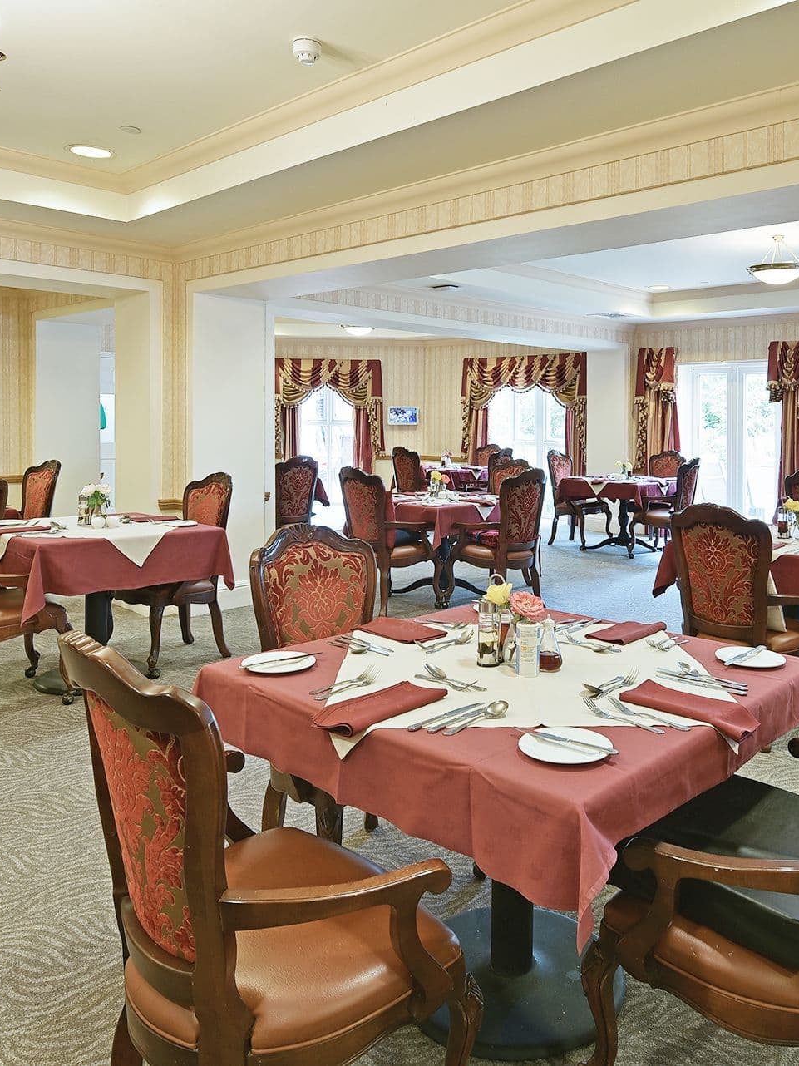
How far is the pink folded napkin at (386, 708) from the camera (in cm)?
200.2
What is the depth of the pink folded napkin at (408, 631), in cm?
271.3
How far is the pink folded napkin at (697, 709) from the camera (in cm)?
202.3
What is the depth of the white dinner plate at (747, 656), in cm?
240.4
